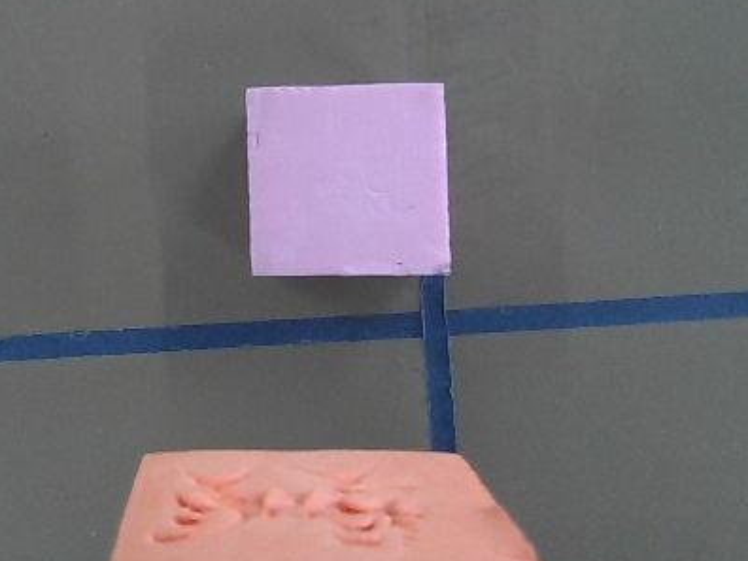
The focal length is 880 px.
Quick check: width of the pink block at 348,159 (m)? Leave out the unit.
0.061
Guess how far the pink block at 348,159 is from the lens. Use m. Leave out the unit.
0.272
